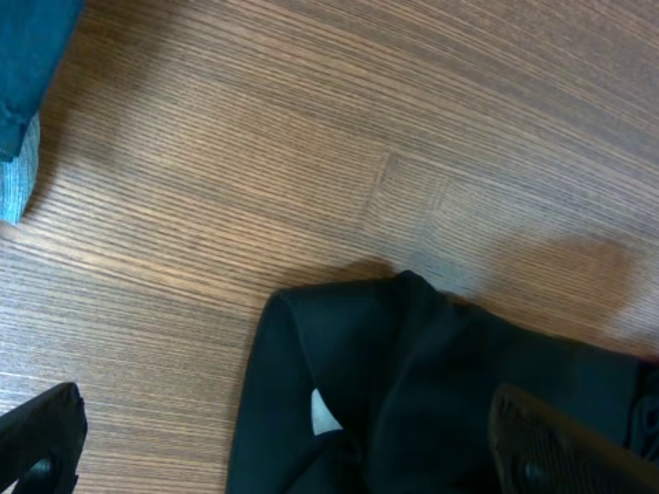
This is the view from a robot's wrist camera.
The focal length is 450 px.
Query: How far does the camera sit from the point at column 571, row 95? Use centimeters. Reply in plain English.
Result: From the viewpoint of this photo, the point at column 571, row 95 is 25.3 centimeters away.
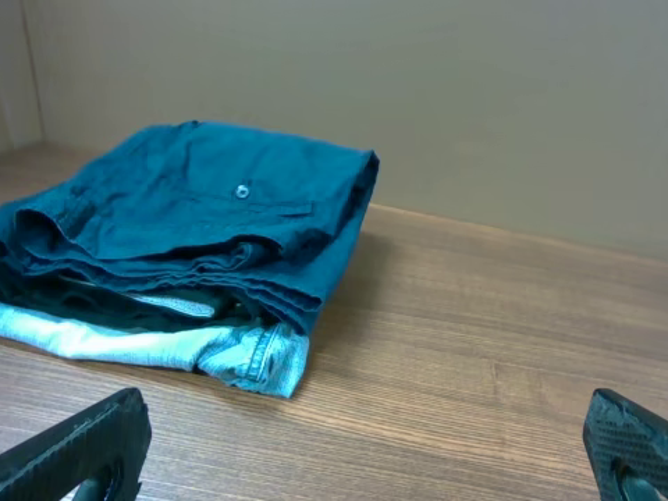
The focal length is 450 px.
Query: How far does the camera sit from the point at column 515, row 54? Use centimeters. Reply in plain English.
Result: From the viewpoint of this photo, the point at column 515, row 54 is 49.0 centimeters away.
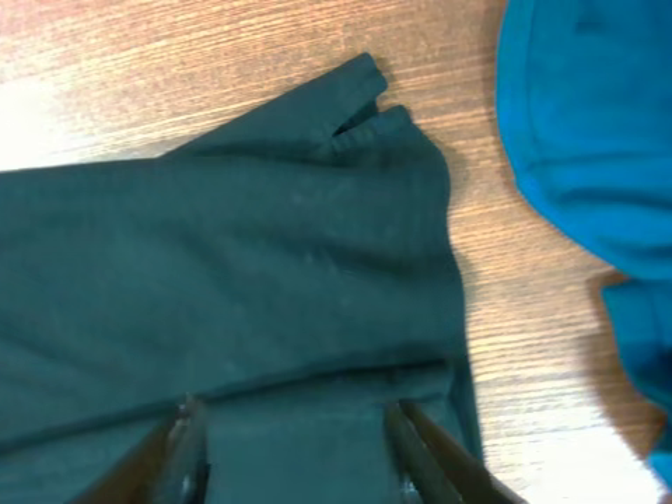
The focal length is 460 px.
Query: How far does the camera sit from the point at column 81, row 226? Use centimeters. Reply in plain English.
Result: From the viewpoint of this photo, the point at column 81, row 226 is 24.7 centimeters away.
